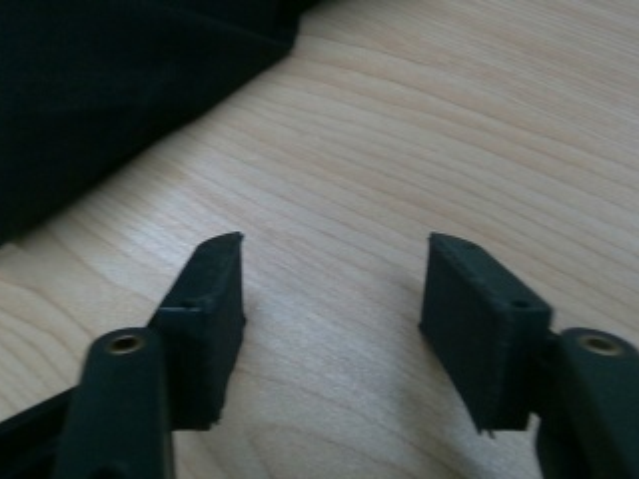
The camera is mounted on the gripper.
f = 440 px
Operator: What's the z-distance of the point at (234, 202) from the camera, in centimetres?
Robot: Roughly 14.7 centimetres.
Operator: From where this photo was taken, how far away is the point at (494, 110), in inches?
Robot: It's roughly 6.5 inches from the lens.
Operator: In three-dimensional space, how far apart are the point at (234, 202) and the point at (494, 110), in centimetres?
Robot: I'd say 10.2 centimetres.
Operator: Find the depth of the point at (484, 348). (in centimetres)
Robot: That's 7.2 centimetres.
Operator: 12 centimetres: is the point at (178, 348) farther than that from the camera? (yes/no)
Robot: No.
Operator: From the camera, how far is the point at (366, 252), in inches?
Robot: Looks like 5.3 inches.
